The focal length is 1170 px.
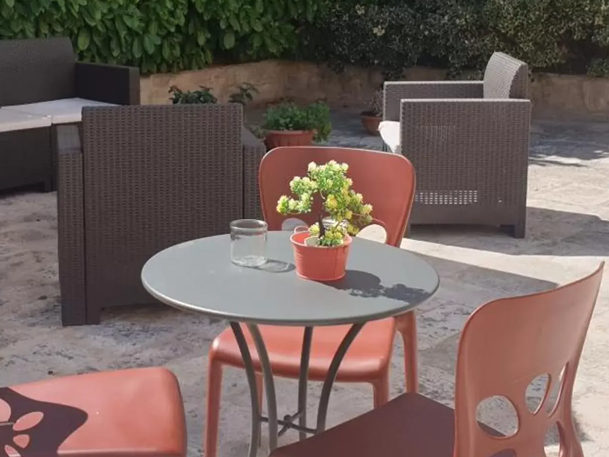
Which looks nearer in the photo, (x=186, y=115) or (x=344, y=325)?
(x=344, y=325)

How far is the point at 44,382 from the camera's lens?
285 cm

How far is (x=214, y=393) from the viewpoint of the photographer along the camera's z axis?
316 cm

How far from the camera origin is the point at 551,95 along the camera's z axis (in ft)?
35.6

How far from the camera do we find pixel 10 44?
7.63 metres

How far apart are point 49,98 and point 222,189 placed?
328cm

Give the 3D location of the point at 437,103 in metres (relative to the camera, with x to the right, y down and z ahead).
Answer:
(0.70, -0.66, 6.26)

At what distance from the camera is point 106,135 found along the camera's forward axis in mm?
4768

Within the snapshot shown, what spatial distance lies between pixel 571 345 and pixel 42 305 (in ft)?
10.5

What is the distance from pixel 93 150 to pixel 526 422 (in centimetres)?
287

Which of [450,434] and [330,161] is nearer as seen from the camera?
[450,434]

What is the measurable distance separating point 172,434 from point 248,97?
294 inches

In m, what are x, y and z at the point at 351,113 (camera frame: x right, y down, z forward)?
(0.43, -1.07, 10.85)

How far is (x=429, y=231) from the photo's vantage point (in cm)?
654

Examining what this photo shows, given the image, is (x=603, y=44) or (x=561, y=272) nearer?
(x=561, y=272)

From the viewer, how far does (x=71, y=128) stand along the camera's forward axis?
16.6 ft

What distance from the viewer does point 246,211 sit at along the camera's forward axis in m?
5.10

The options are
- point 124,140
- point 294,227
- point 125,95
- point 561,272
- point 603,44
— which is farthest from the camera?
point 603,44

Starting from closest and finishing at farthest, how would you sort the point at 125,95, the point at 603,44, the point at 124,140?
the point at 124,140
the point at 125,95
the point at 603,44

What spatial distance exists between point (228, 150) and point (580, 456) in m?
2.72

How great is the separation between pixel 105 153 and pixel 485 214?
241cm

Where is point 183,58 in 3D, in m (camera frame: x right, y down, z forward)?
(-1.05, -1.47, 10.02)

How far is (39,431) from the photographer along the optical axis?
259 centimetres
